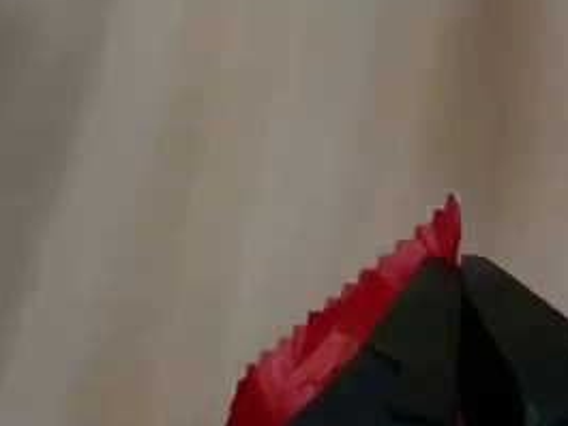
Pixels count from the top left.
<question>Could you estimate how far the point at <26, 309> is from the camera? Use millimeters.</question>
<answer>Looks like 208 millimeters.</answer>
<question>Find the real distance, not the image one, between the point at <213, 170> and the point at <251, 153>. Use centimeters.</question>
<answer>roughly 1.3 centimeters</answer>
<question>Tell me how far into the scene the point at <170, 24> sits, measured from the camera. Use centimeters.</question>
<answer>The point at <170, 24> sits about 23.5 centimeters away.</answer>
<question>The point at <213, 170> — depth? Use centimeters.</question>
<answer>The camera is 21.9 centimeters from the point at <213, 170>.</answer>
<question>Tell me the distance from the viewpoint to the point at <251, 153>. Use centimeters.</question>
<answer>Its depth is about 22.0 centimeters.</answer>
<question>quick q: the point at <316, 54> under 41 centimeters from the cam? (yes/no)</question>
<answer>Yes.</answer>
